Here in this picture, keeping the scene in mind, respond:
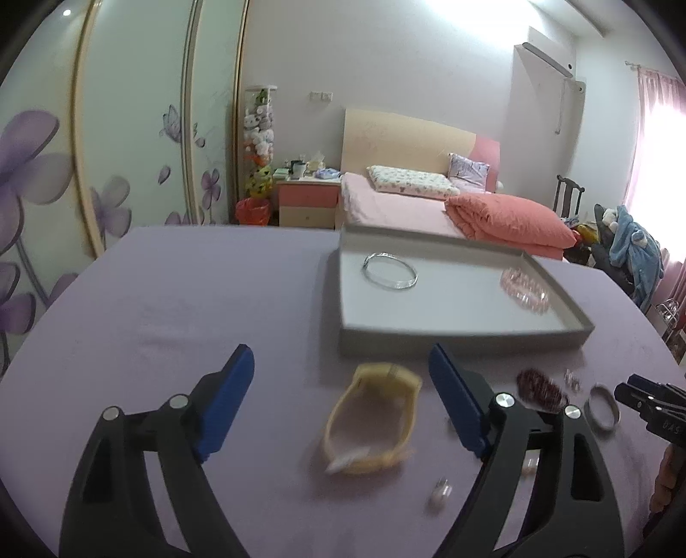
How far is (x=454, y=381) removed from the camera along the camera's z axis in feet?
0.276

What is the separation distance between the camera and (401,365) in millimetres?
213

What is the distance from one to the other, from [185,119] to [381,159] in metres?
1.519

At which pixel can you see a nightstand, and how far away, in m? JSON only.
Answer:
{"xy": [307, 201], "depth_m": 1.884}

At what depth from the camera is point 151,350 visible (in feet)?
0.624

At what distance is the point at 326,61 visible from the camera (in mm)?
1550

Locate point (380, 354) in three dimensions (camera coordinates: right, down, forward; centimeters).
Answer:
(3.3, 6.3, 21.3)

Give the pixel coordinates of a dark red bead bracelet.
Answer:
(540,388)

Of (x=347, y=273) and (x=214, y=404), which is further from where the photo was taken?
(x=347, y=273)

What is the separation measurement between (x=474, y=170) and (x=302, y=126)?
59.36 inches

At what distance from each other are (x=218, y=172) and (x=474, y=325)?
1.875 meters

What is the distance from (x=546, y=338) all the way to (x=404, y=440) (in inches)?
7.60

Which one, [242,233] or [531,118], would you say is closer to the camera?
[242,233]

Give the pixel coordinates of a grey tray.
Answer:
(463, 332)

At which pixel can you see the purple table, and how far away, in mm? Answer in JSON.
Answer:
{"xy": [171, 309], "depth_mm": 237}

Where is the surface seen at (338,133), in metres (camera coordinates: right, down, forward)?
(-0.032, -1.192, 1.912)

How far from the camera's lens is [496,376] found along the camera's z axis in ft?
0.674

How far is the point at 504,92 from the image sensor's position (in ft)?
5.414

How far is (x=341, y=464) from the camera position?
4.93 inches

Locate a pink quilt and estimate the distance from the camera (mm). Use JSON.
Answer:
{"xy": [506, 221], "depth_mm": 1074}

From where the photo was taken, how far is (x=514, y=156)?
2.013 m

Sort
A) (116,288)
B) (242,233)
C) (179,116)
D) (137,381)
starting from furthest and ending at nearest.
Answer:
1. (179,116)
2. (242,233)
3. (116,288)
4. (137,381)

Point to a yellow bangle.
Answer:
[370, 416]
